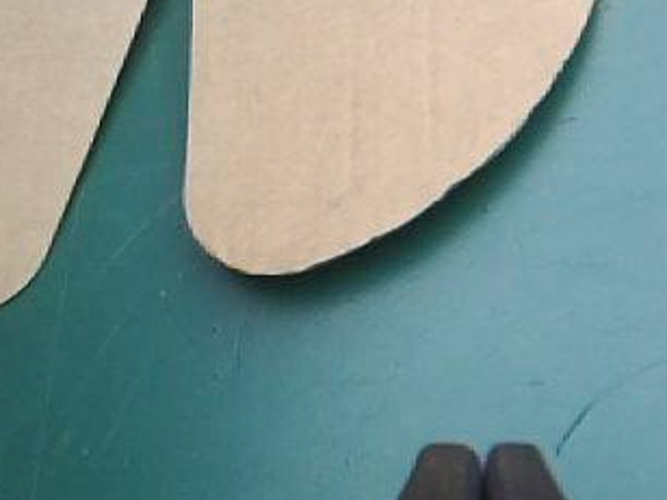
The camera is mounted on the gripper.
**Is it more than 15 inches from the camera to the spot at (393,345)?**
no

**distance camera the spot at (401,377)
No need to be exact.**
approx. 22 centimeters

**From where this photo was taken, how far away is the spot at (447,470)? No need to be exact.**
approx. 11 centimeters

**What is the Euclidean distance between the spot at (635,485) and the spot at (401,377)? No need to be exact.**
approx. 5 centimeters

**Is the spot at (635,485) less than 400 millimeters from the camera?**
yes

